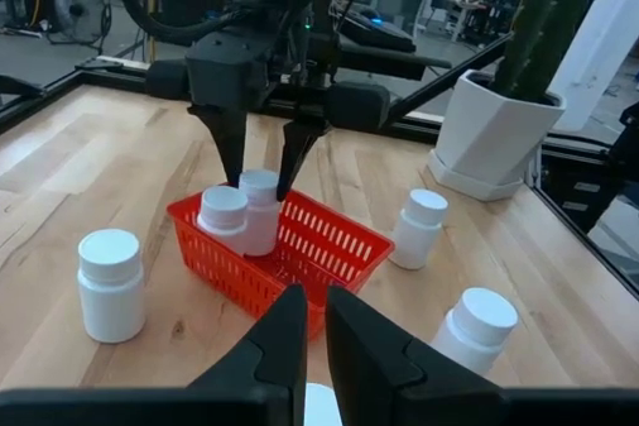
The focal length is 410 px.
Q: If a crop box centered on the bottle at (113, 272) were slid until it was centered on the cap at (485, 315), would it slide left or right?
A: Right
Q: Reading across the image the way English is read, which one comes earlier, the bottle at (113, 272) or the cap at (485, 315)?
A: The bottle
